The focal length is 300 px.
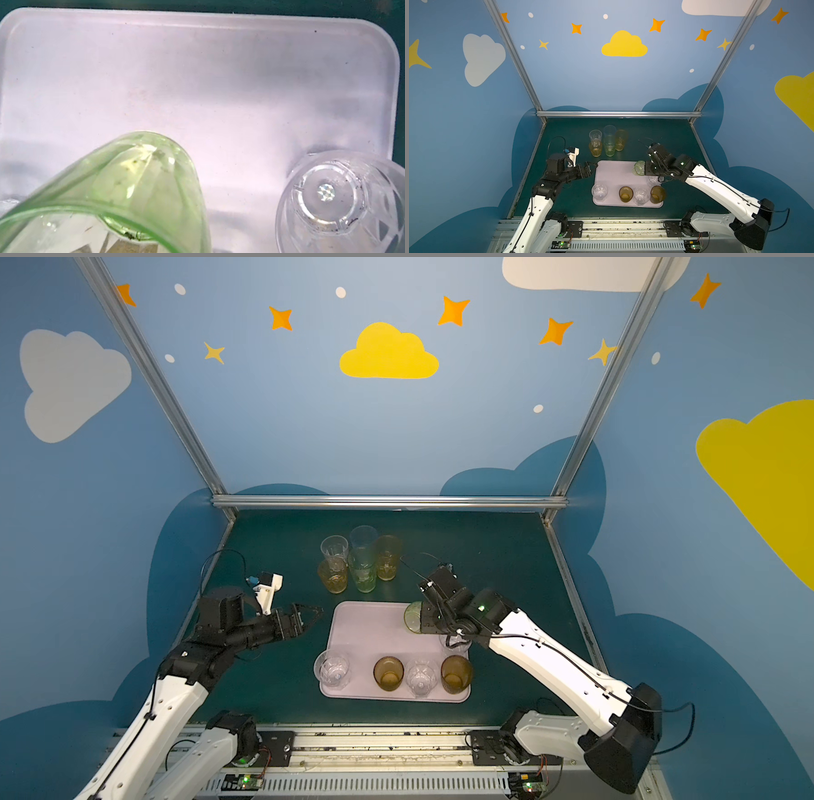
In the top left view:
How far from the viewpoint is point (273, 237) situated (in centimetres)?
26.5

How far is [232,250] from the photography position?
0.895ft

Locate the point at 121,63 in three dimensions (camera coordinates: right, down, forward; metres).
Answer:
(-0.079, -0.058, 0.293)

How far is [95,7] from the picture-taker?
0.301 m

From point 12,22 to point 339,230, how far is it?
364 mm

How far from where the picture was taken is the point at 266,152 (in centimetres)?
26.4

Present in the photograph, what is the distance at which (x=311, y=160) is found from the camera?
0.837 feet

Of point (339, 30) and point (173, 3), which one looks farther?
point (173, 3)

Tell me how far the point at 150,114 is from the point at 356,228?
0.645ft

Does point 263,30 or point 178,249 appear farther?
point 263,30

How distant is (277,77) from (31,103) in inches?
9.78

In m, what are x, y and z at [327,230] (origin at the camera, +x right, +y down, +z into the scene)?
(0.102, 0.078, 0.253)

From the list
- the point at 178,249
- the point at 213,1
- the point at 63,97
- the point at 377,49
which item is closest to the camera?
the point at 178,249

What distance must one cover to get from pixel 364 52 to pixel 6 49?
13.72 inches

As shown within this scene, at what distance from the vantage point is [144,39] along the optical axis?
0.941ft

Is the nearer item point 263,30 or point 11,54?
point 263,30

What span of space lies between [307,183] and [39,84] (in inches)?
10.90

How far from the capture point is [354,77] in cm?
24.7

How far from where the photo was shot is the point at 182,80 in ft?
0.916

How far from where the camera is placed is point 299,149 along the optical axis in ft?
0.848

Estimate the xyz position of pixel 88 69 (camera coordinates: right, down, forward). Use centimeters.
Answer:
(-11.3, -5.4, 30.0)

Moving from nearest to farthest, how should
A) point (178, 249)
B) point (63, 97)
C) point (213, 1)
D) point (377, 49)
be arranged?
point (178, 249) < point (377, 49) < point (213, 1) < point (63, 97)

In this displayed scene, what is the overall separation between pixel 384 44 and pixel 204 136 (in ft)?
0.530
